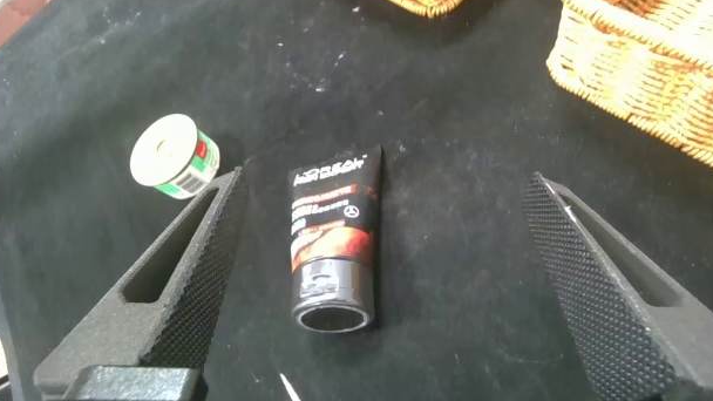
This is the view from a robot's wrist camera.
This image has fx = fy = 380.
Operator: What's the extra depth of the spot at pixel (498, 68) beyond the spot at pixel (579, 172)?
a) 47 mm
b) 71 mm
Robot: a
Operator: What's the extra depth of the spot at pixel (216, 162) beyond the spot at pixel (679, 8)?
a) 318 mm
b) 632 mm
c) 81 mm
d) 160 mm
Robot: c
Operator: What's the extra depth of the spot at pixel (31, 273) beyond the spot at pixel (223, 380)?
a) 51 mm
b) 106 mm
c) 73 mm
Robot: b
